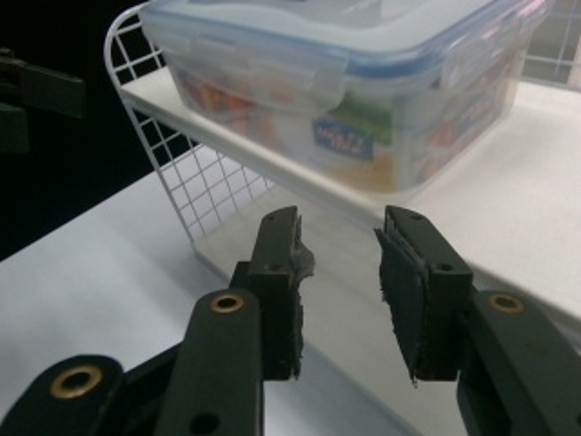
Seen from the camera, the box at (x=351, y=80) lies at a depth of 5 inches.
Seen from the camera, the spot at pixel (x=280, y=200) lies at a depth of 19 inches.
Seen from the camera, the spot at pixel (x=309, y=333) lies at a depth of 14 inches.
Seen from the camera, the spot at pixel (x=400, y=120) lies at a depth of 6 inches.
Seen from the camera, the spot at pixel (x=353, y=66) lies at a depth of 5 inches.
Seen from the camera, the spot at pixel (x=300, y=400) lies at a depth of 13 inches.
